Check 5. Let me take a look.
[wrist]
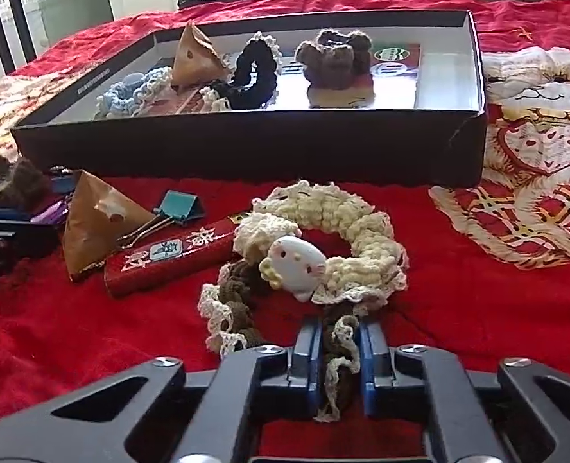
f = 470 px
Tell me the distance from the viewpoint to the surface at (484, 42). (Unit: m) approx. 0.39 m
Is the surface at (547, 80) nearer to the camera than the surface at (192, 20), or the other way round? the surface at (547, 80)
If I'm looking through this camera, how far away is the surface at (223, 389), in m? approx. 0.08 m
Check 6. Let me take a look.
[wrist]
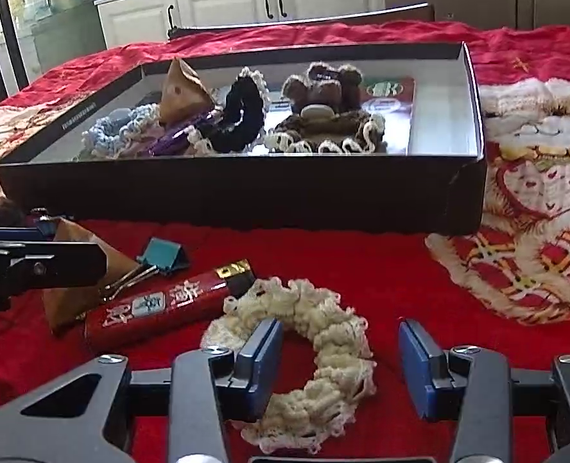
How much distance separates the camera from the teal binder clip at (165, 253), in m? approx. 0.23 m
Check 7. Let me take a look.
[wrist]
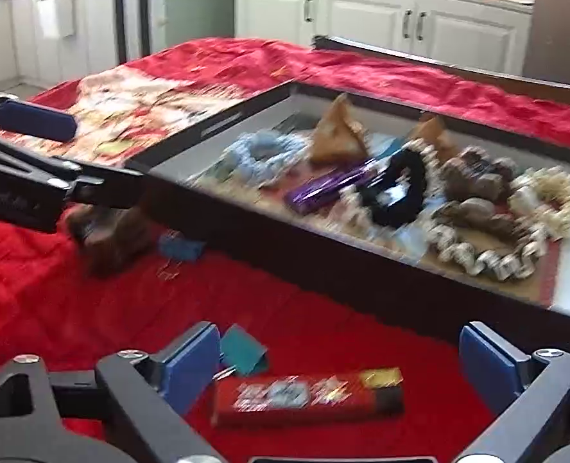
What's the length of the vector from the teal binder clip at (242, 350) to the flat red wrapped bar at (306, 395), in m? approx. 0.04 m
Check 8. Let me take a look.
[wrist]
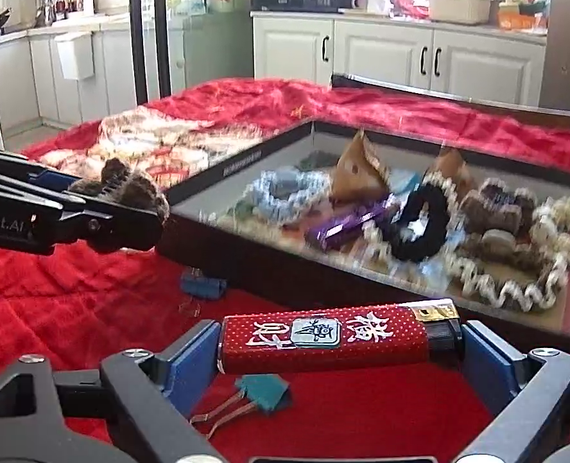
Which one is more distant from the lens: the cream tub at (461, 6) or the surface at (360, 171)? the cream tub at (461, 6)
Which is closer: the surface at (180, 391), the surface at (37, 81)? the surface at (180, 391)
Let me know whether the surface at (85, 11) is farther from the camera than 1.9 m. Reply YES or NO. YES
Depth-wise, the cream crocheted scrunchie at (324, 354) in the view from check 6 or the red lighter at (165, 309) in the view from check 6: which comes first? the cream crocheted scrunchie
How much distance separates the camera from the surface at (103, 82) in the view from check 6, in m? approx. 0.57 m
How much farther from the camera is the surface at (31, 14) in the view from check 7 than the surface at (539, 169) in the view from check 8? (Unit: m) 2.47 m
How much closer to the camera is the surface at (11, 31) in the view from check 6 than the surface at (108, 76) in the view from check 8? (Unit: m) 1.02 m
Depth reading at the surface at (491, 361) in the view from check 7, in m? approx. 0.11 m
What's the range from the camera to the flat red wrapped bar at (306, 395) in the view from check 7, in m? approx. 0.19 m
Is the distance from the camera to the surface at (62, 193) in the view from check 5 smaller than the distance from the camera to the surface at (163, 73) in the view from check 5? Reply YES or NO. YES
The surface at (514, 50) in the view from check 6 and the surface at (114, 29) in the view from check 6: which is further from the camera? the surface at (114, 29) in the view from check 6
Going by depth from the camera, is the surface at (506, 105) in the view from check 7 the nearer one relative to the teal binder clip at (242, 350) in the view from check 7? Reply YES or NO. NO
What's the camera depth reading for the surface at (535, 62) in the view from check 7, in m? approx. 1.18 m
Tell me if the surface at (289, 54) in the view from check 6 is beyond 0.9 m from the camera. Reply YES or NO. NO
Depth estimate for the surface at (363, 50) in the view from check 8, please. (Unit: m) approx. 1.86 m
